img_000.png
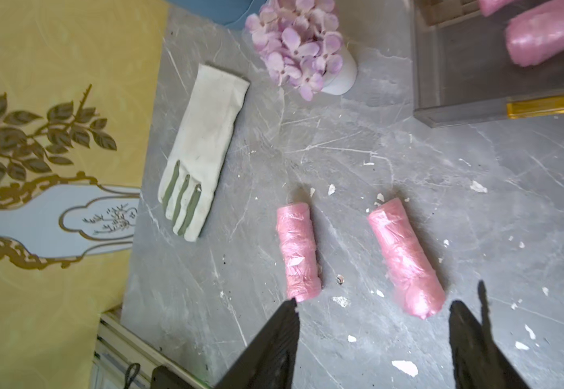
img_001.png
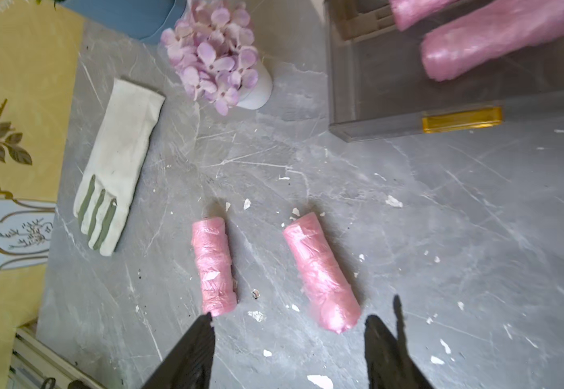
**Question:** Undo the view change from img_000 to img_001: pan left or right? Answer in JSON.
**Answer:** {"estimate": "left"}

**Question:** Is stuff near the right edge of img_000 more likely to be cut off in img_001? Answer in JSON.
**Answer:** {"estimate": "no"}

